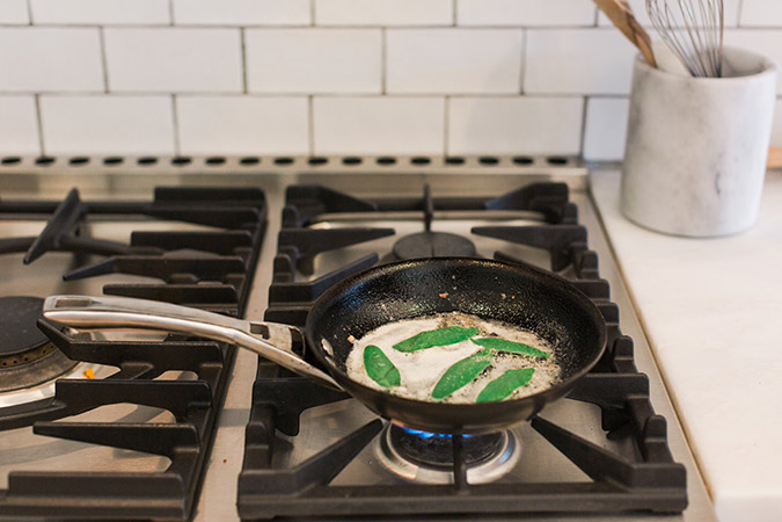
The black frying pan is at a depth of 41 inches.
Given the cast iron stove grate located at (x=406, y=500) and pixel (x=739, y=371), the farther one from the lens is pixel (x=739, y=371).
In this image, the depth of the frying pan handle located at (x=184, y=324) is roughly 36 inches.
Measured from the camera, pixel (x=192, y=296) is 43 inches away.
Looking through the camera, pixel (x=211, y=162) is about 55 inches away.
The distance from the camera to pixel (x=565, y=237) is 47 inches.
